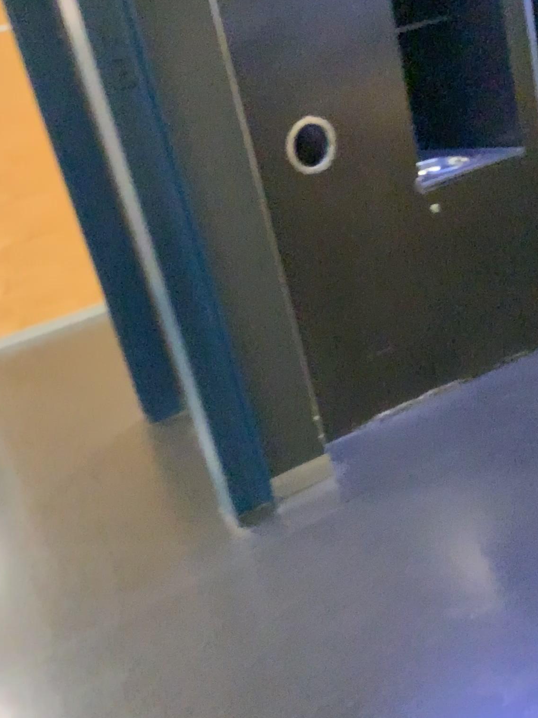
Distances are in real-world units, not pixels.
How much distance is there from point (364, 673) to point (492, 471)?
35.8 inches

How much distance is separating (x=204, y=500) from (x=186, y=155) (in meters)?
1.25

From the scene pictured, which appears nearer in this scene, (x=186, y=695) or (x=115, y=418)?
(x=186, y=695)

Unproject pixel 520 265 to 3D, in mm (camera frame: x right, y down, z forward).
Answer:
(1047, -388, 3175)

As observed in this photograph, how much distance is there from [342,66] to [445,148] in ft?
2.62

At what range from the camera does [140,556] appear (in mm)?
2556

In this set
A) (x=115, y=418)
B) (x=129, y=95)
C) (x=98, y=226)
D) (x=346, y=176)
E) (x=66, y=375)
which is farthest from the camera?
(x=66, y=375)

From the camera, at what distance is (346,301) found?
2860mm

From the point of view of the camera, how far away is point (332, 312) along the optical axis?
9.34 ft

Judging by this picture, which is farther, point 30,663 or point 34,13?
point 34,13

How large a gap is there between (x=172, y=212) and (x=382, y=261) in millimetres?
941

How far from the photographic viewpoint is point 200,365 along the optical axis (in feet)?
8.02

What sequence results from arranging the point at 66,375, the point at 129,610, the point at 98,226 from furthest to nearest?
1. the point at 66,375
2. the point at 98,226
3. the point at 129,610

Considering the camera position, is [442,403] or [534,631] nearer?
[534,631]

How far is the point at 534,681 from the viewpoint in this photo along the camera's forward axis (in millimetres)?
1713

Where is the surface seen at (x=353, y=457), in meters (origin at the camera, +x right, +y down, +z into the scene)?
(0.31, 0.36, 2.79)

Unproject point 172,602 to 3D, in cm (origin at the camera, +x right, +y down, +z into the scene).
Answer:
(-29, 73, 229)

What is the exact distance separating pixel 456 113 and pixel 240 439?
176cm

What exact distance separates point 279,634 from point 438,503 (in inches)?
26.9

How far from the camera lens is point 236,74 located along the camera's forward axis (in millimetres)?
2466

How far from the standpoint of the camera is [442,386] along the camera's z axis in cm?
312

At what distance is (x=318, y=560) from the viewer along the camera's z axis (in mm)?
2304

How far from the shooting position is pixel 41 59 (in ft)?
9.94
